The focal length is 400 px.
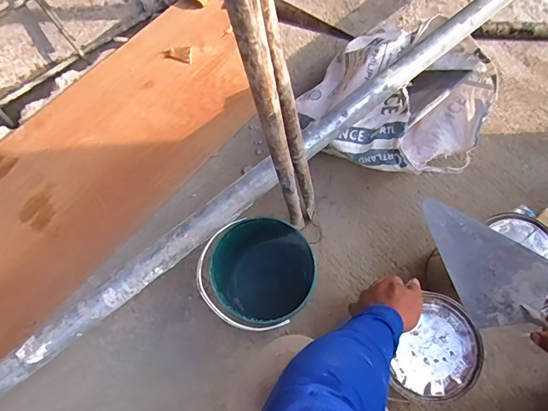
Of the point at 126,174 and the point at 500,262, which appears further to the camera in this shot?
the point at 126,174

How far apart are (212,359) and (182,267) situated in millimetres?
198

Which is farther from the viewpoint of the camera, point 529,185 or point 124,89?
point 124,89

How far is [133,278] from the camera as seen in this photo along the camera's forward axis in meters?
0.630

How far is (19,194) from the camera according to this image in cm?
89.7

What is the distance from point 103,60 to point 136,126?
207 mm

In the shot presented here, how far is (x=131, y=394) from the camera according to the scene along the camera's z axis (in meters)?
0.764

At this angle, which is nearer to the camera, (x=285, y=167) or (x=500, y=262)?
(x=285, y=167)

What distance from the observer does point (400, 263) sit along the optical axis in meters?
0.821

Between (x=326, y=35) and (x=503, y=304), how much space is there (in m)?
0.723

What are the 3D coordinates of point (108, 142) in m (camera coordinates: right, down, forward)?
(-0.373, -0.141, 0.928)

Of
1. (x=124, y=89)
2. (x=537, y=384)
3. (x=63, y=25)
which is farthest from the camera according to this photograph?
(x=63, y=25)

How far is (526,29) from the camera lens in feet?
2.981

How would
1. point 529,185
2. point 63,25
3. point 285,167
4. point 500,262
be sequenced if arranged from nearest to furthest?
1. point 285,167
2. point 500,262
3. point 529,185
4. point 63,25

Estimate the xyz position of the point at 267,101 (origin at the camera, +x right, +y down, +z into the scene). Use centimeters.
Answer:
(-0.5, -8.7, 33.8)

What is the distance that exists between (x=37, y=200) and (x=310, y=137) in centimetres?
62.0

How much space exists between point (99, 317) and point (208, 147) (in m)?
0.452

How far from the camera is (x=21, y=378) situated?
0.601 metres

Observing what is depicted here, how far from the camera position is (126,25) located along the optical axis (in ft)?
3.994

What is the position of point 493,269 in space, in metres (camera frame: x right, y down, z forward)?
(0.338, 0.099, 0.586)

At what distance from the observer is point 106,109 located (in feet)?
3.134

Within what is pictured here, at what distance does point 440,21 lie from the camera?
2.446ft

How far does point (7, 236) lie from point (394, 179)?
33.14 inches
